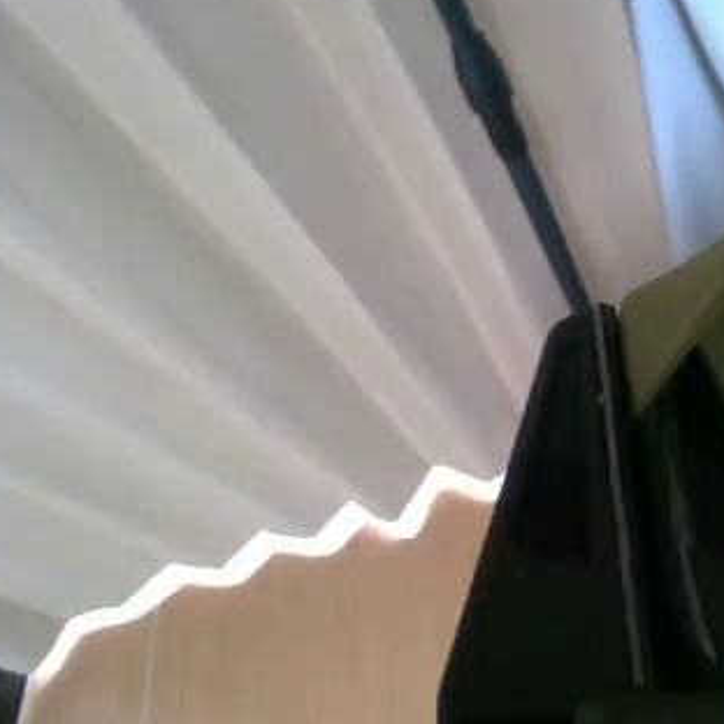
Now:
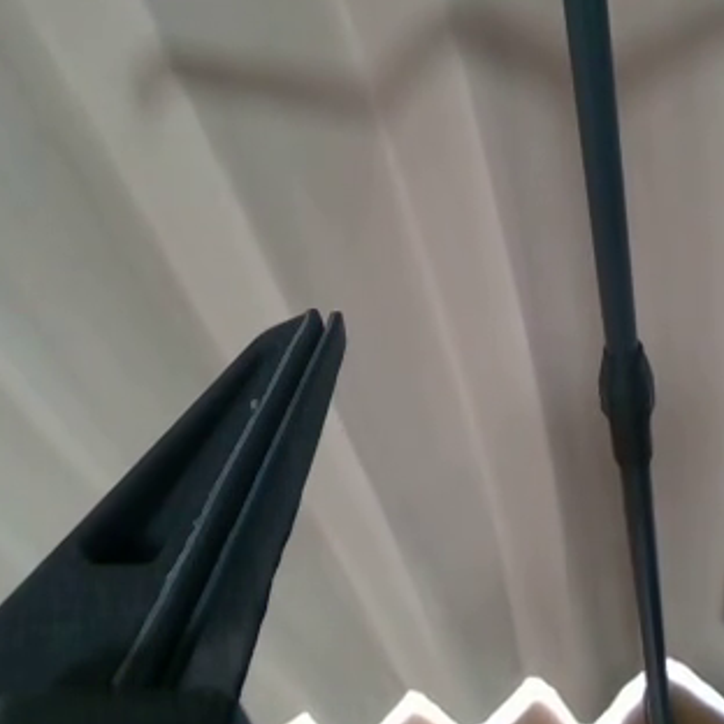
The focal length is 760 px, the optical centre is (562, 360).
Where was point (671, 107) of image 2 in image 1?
out of view
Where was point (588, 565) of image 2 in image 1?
[545, 303]
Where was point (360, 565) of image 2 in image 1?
[344, 344]
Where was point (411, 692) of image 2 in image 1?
[433, 462]
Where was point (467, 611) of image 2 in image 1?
[455, 373]
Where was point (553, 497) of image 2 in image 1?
[490, 239]
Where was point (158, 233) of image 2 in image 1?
[47, 44]
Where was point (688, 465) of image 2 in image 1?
[602, 182]
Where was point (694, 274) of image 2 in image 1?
out of view
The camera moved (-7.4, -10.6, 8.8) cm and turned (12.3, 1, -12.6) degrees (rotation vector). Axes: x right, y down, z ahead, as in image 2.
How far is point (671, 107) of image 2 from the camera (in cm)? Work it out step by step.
In image 1: out of view, so can't triangulate
Estimated depth ≈ 49.7 cm
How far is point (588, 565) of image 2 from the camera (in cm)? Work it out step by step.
In image 1: (545, 303)
Lens distortion: small
Without the rotation = (545, 303) rotated by (-12.3, -1, 12.6) degrees = (527, 462)
Parallax in y = 462 - 565 = -103 px
Pixels from centre = 462 - 360 = 102 px
Depth = (focal length · move down - pixels from centre · move ahead) / parallax = (760 · (-10.6) - 102 · 8.8) / (-103) = (-8056 - 897.6) / (-103) = -8953.6 / (-103) = 86.9 cm
